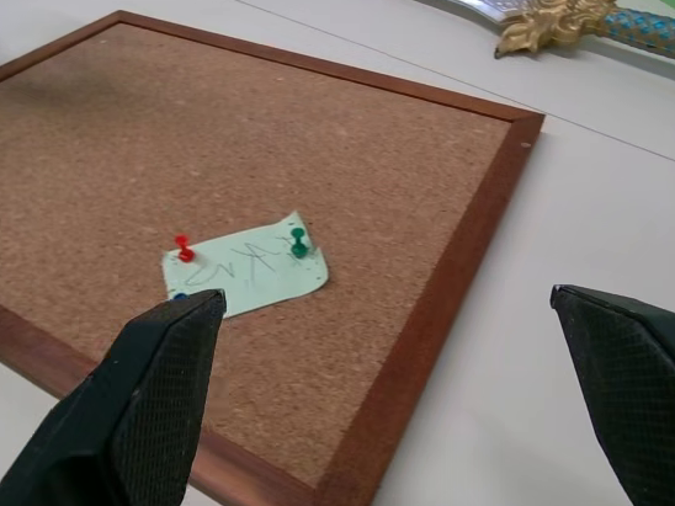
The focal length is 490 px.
the green pushpin at <299, 246> to the red pushpin at <184, 248> straight line	6 centimeters
lens-to-red pushpin at <184, 248> distance	24 centimeters
relative depth pixel <362, 94> wrt pixel <19, 310>	12 centimeters
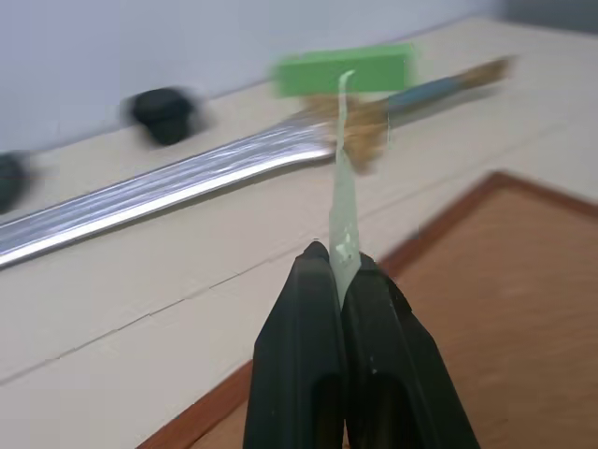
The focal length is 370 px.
pixel <417, 328> to pixel <181, 383> straight line	20 centimeters
lens-to-pixel <114, 222> distance	34 centimeters
relative depth pixel <86, 350> wrt pixel <384, 295>	18 centimeters
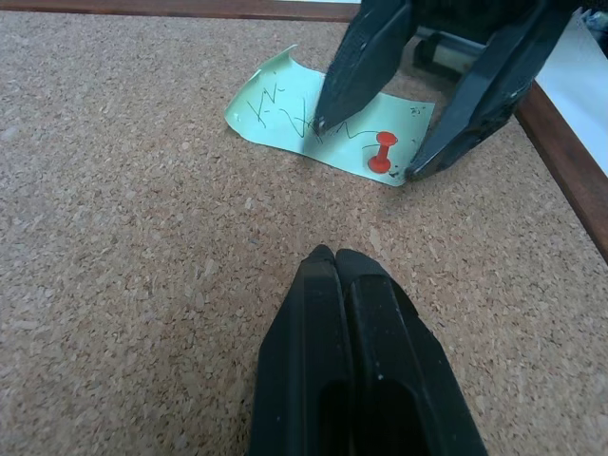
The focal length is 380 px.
pixel <509, 62> to the green note at <284, 109> straight line	8 centimeters
lens-to-green note at <284, 109> distance	15 centimeters
